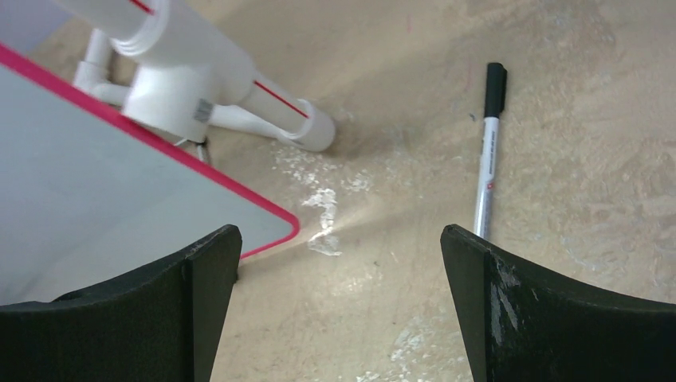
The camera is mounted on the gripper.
Q: How far apart sideways are the gripper tips and the marker, and in what direction in millimetres? Tell me briefly.
A: 112 millimeters to the right.
Q: Along the approach vector, what's the offset from the TCP to the whiteboard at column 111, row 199 in millimetres? Answer in a sentence.
A: I'd say 59 millimeters.
Q: By how much, and which way, is the whiteboard off to the side of the gripper in millimetres? Tell me briefly.
A: 140 millimeters to the left, roughly.
Q: How far forward must the end effector still travel before its fingertips come level with the marker in millimetres? Tell me briefly.
A: About 149 millimeters, forward only.
